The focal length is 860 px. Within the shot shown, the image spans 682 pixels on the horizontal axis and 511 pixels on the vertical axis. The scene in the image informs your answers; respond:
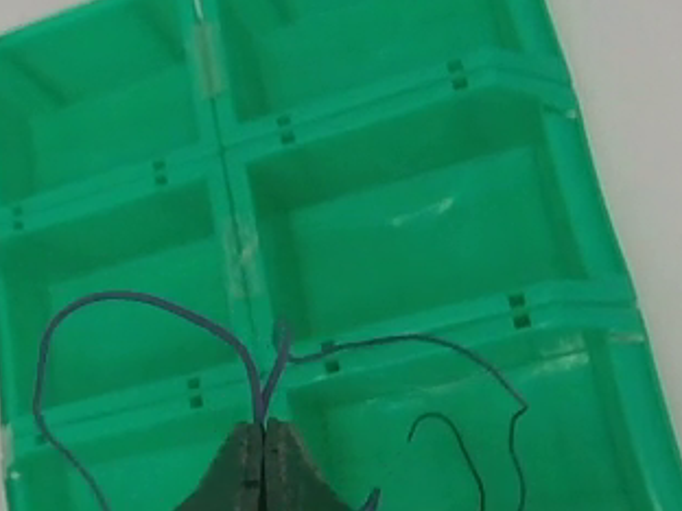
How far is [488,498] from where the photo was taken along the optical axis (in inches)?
17.51

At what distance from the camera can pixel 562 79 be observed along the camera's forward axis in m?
0.46

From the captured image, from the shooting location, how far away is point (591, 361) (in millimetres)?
450

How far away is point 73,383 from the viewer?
0.52m

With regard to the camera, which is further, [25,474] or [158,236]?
[158,236]

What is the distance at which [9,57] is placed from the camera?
1.738 ft

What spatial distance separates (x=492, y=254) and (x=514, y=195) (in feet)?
0.12

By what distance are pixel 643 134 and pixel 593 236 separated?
98 mm

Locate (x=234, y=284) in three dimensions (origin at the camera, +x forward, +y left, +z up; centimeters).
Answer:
(42.9, 5.5, -1.6)

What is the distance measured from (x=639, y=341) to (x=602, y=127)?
5.64 inches

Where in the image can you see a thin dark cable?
[119, 295]

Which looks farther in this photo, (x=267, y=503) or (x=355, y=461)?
(x=355, y=461)

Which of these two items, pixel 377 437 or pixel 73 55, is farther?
pixel 73 55

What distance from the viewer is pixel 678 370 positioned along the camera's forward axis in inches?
17.97

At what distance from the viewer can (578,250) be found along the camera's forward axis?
43.6 centimetres

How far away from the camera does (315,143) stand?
0.45 m

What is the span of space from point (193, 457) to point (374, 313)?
136 millimetres

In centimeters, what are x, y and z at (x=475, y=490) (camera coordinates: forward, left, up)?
(44.8, -7.0, -12.5)
